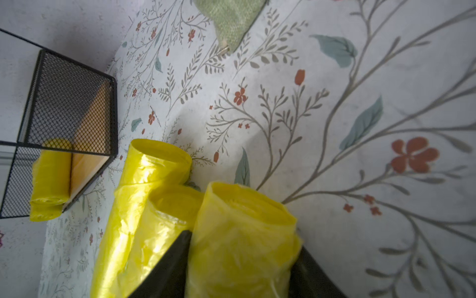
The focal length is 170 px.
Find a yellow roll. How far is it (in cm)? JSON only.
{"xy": [245, 245], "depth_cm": 6.5}
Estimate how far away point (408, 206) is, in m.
0.075
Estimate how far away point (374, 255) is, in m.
0.079
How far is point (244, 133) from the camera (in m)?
0.132
